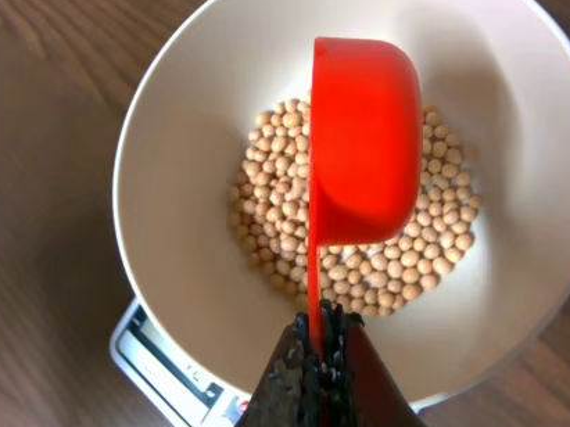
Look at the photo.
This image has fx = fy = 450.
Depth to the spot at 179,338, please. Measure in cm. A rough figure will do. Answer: 16 cm
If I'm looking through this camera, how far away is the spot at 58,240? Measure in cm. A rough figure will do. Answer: 31 cm
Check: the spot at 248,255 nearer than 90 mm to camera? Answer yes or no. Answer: no
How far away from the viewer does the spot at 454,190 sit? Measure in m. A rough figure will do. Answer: 0.20 m
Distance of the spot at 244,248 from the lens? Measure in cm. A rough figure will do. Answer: 22 cm
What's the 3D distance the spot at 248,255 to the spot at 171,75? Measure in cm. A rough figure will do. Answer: 9 cm
